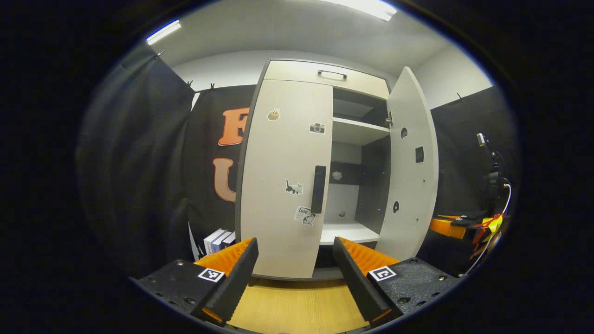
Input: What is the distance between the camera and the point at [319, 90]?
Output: It's roughly 0.460m from the lens.
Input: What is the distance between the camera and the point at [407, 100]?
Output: It's roughly 0.349m from the lens.
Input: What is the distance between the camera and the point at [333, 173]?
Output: It's roughly 0.763m from the lens.
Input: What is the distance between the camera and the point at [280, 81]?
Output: It's roughly 0.457m from the lens.
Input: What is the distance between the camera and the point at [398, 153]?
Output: It's roughly 0.428m from the lens.
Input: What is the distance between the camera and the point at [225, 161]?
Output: It's roughly 0.955m from the lens.
